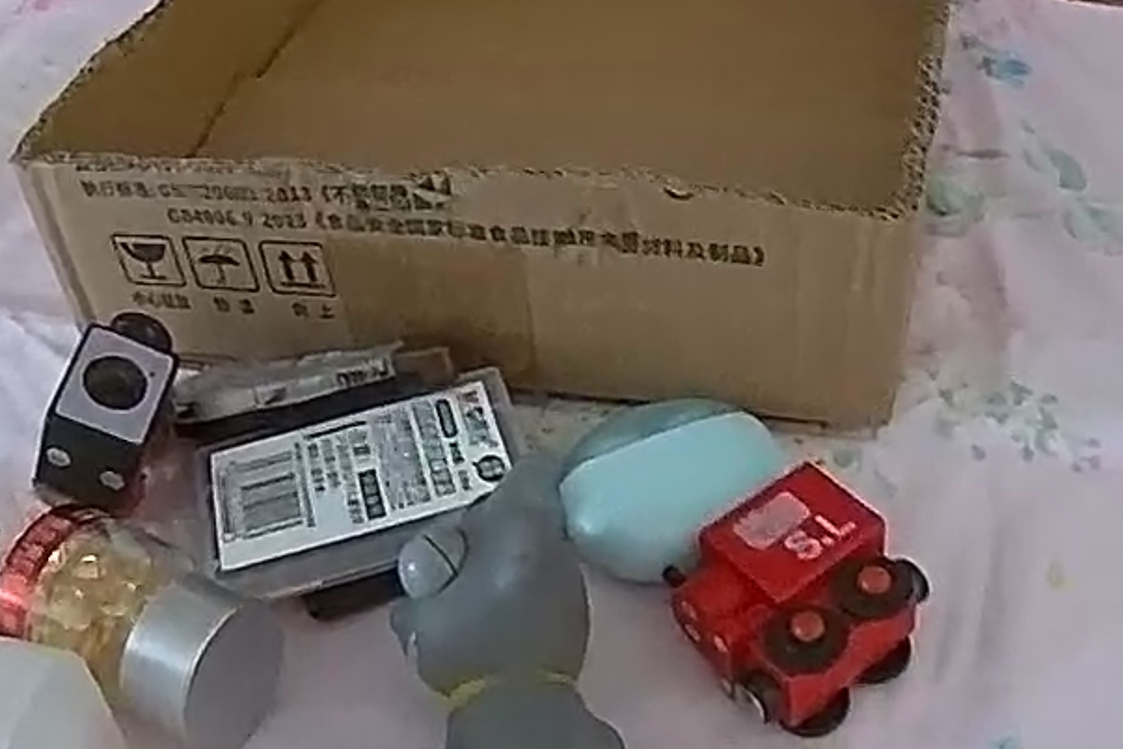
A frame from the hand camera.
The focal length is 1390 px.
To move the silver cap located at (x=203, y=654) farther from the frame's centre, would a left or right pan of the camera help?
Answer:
right
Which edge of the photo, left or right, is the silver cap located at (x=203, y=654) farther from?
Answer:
right
